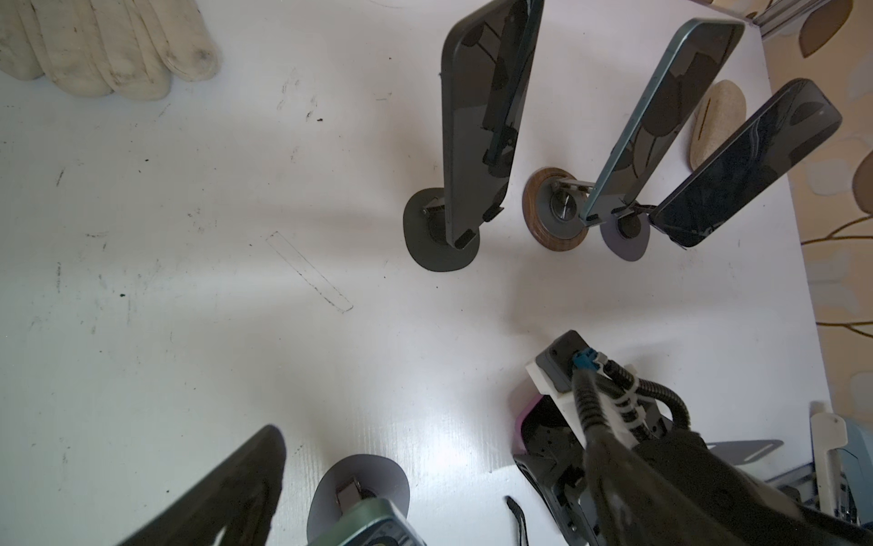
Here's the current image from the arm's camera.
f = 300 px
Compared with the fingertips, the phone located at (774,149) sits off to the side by 30.6 centimeters to the right.
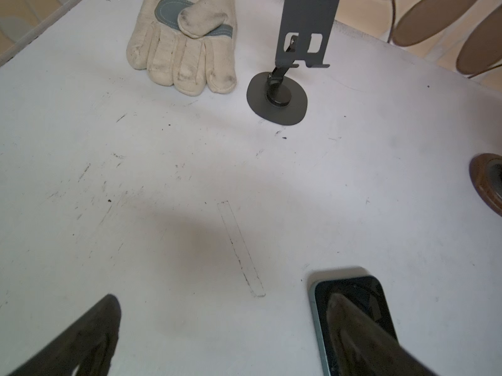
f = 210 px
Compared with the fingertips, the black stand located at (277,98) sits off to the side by 6.8 centimeters to the right.
